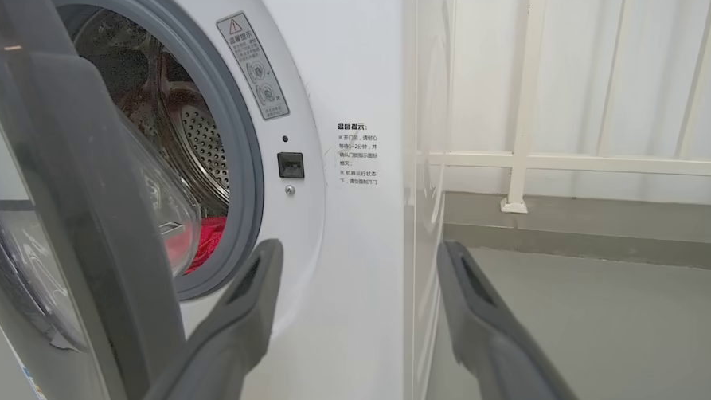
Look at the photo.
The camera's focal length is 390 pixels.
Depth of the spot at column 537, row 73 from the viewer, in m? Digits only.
1.085
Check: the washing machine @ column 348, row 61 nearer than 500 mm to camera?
yes
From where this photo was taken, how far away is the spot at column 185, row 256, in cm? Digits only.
43.8
